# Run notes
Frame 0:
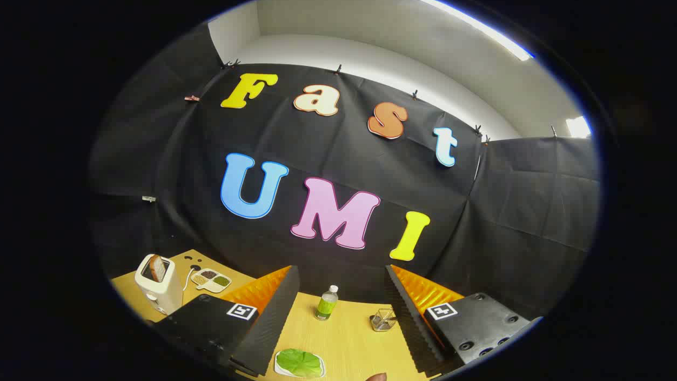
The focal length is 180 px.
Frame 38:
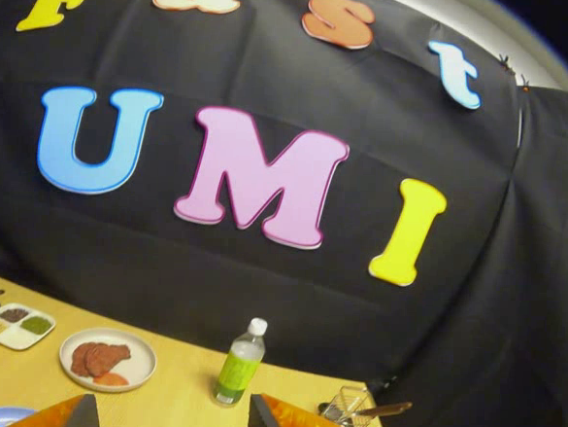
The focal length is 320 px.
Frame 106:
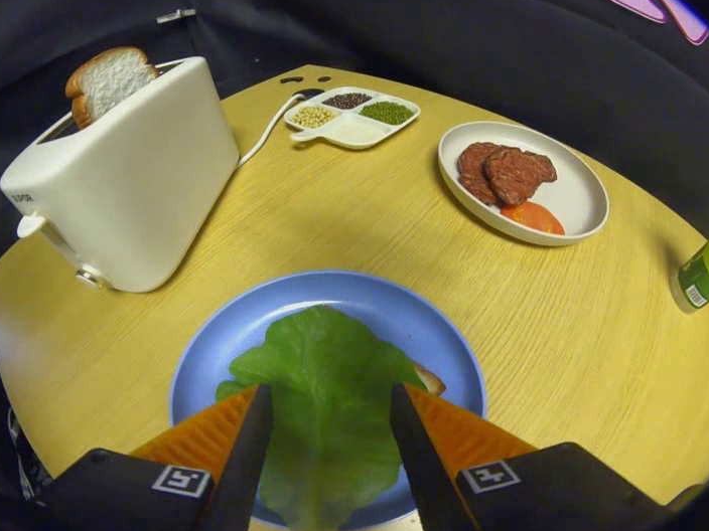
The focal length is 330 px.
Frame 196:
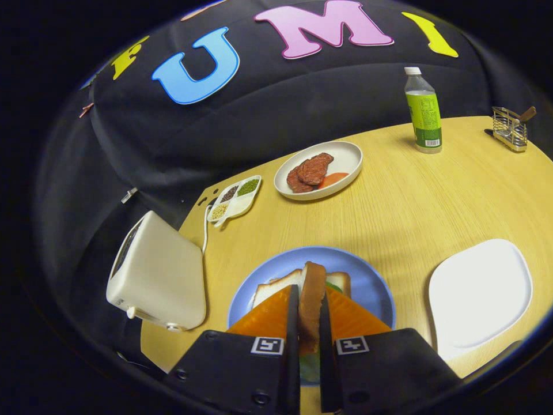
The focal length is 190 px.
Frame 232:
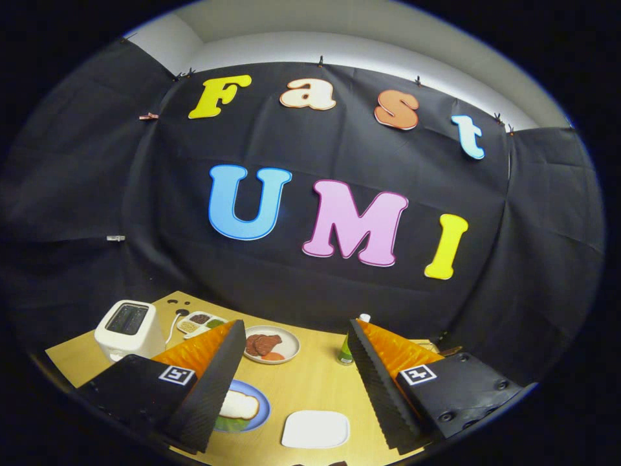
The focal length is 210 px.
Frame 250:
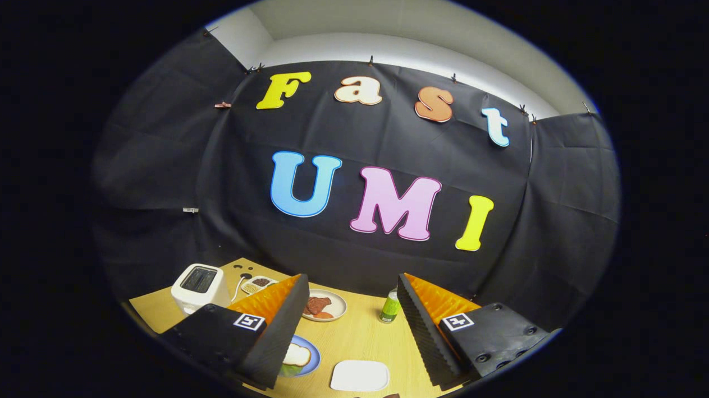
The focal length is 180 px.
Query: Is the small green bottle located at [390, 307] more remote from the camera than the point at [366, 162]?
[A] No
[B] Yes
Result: [A] No
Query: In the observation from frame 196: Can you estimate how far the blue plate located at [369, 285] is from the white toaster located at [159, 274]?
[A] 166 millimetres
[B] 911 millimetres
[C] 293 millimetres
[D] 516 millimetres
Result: [C] 293 millimetres
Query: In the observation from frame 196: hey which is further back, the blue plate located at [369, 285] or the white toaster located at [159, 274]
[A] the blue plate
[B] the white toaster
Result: [B] the white toaster
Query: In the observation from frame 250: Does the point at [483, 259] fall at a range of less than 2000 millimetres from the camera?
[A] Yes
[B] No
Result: [A] Yes
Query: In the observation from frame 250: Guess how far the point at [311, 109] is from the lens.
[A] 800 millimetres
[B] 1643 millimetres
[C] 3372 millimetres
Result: [A] 800 millimetres
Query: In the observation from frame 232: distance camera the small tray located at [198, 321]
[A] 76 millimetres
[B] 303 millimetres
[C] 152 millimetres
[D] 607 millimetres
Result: [D] 607 millimetres
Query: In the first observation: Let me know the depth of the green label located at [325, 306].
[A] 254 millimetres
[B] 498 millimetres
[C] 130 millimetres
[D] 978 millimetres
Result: [B] 498 millimetres
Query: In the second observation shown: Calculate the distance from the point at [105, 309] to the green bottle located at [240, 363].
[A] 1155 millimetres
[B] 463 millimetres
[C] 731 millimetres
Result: [B] 463 millimetres
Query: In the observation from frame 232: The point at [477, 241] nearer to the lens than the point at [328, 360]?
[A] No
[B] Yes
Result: [A] No
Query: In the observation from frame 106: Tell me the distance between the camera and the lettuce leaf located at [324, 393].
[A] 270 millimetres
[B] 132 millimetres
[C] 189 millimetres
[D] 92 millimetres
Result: [C] 189 millimetres
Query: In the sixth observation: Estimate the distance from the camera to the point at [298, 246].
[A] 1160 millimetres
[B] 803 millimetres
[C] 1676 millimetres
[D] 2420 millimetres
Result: [B] 803 millimetres
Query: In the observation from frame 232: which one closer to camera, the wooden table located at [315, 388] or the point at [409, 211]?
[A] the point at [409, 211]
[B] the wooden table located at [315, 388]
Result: [B] the wooden table located at [315, 388]
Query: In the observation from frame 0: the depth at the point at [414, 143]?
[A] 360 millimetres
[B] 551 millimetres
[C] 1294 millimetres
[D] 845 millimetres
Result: [D] 845 millimetres
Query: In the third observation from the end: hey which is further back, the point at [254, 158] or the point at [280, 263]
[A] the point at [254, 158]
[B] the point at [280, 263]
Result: [A] the point at [254, 158]
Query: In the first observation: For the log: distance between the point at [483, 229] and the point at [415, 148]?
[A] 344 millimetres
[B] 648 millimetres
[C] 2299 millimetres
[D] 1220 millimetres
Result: [B] 648 millimetres
